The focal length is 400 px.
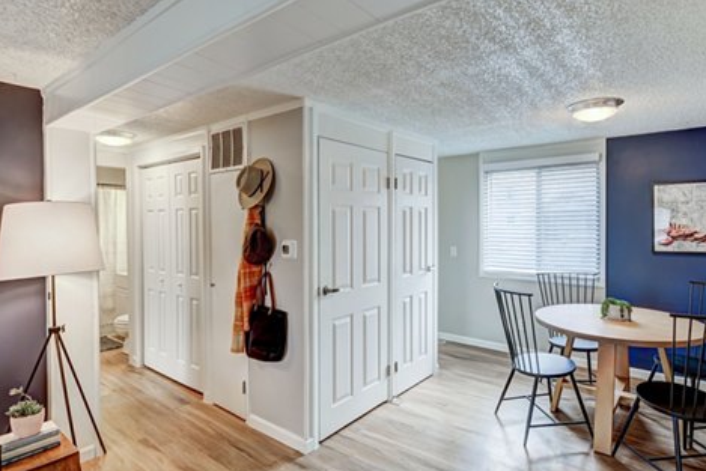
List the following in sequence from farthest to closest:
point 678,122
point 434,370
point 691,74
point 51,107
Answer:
point 434,370, point 678,122, point 51,107, point 691,74

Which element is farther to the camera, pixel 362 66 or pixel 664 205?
pixel 664 205

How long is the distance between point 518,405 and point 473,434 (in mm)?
600

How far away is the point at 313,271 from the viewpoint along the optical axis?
8.67 feet

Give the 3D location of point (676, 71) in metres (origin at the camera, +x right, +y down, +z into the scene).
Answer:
(1.73, -0.88, 1.97)

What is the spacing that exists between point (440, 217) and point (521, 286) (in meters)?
1.29

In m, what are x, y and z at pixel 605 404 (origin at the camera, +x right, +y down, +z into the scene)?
(1.61, 1.07, 2.42)

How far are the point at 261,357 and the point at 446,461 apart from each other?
134 centimetres

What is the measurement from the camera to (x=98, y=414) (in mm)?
2772

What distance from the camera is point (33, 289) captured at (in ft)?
8.30

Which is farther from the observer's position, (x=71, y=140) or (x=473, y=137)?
(x=473, y=137)

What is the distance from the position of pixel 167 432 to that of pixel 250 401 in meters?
0.59

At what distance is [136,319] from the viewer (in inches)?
171

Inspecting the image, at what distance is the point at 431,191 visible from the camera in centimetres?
383

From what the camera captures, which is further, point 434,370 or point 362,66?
point 434,370

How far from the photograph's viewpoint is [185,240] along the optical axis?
12.0 feet

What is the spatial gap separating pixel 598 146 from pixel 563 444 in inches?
106

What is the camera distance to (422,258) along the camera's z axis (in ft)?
12.2

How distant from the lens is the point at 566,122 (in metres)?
3.07

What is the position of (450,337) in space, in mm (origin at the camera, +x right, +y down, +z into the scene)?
(1211, 1246, 4822)

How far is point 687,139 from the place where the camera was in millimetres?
3215

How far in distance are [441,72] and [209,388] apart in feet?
9.75

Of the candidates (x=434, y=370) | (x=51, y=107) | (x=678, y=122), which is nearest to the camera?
(x=51, y=107)
